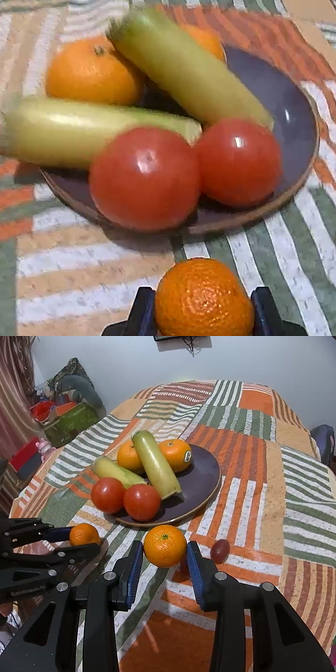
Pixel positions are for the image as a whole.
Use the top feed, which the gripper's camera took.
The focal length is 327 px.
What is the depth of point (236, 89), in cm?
17.9
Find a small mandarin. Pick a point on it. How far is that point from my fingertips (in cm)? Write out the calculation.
Where the fingertips would meet: at (206, 299), depth ≈ 13.1 cm
Small mandarin: at (204, 308), depth ≈ 9.9 cm
Ahead = object depth - fingertip depth = 9.9 - 13.1 = -3.2 cm
Right of the fingertips ≈ -0.1 cm
Down from the fingertips ≈ -0.5 cm
Distance = √(ahead² + right² + down²) = √((-3.2)² + (-0.1)² + (-0.5)²) = 3.2 cm
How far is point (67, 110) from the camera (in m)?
0.16
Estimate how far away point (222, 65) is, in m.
0.18
